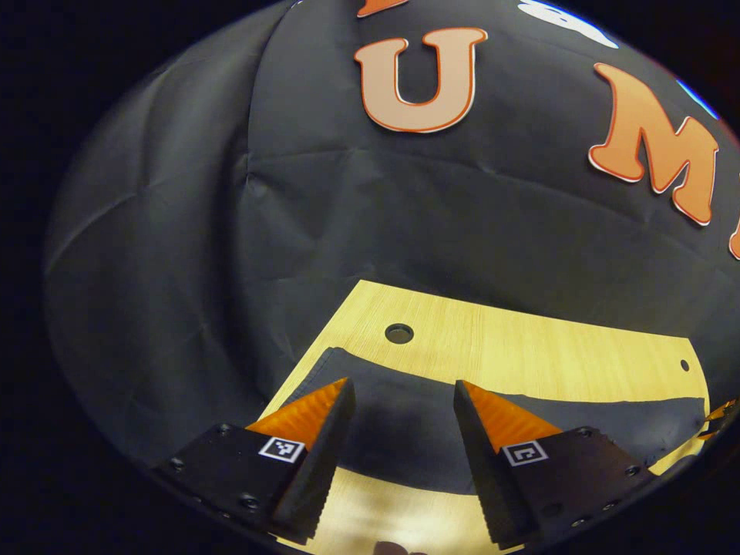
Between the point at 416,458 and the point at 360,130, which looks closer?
the point at 416,458

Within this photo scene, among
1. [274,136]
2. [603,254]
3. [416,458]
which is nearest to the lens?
[416,458]

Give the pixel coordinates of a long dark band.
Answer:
(593,413)

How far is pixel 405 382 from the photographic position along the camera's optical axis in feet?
1.276

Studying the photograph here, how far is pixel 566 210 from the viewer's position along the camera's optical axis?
328mm

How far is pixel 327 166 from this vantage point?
1.580 feet

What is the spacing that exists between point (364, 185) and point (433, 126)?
0.198m

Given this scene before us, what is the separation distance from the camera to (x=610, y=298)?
14.17 inches

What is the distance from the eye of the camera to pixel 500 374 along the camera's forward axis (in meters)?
0.383

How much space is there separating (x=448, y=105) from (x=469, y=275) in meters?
0.401

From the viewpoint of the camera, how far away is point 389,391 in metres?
0.374

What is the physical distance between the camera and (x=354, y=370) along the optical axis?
0.415 meters

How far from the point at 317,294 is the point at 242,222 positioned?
32.6 cm

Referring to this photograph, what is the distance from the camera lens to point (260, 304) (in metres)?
0.742

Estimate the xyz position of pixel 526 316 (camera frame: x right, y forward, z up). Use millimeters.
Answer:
(384, 513, -110)

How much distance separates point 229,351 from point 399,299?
0.560 metres

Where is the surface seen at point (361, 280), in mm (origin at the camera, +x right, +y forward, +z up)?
(-22, 649, -8)

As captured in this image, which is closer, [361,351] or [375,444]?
[375,444]
